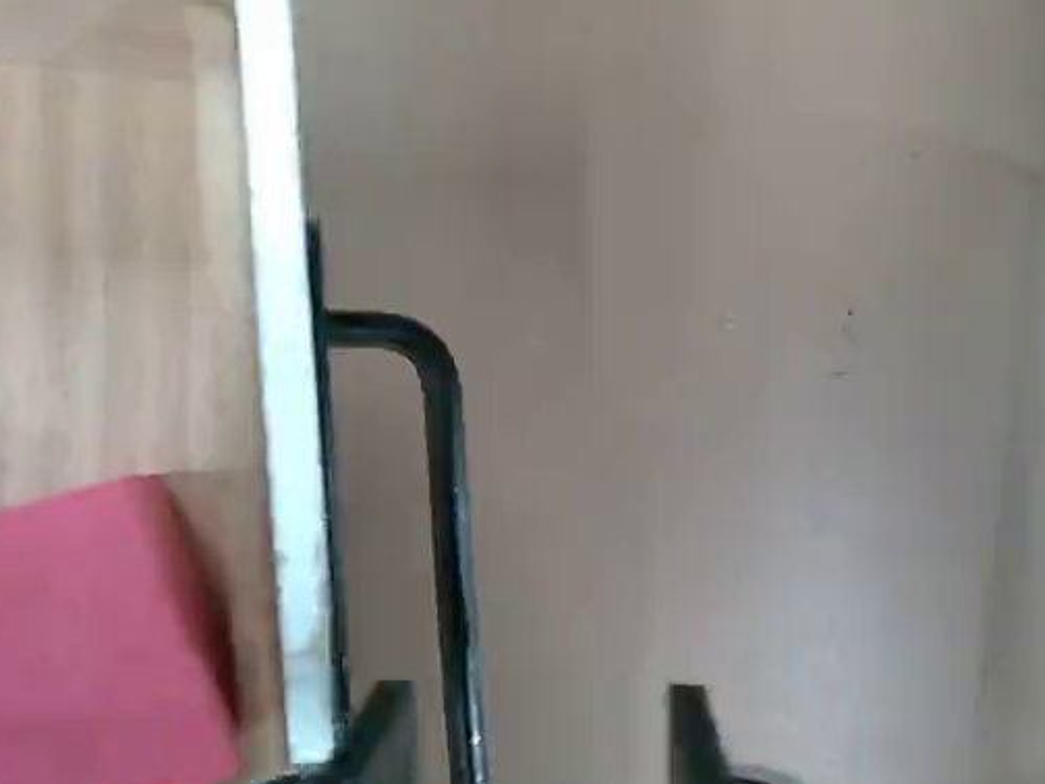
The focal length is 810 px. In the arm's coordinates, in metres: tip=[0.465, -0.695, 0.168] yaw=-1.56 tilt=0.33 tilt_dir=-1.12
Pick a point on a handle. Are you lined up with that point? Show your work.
Handle: pixel (453, 571)
Going straight down, the gripper lands at: (445, 594)
Offset right in the picture ≈ -0.011 m
Offset up in the picture ≈ 0.023 m
Picture right, in the arm's axes = (cos(yaw), sin(yaw)) = (cos(-1.56), sin(-1.56)) = (0.011, -1.000)
Picture up, in the arm's axes = (-sin(yaw), cos(yaw)) = (1.000, 0.011)
Move = offset right × picture right + offset up × picture up = -0.011 × (0.011, -1.000) + 0.023 × (1.000, 0.011) = (0.023, 0.011) m
Target = tip + move = (0.465, -0.695) + (0.023, 0.011) = (0.488, -0.684) m
Distance to move = √(0.023² + 0.011²) = 0.025 m
Lined up (within 0.02 m)? 0.025 ≥ 0.02, so no
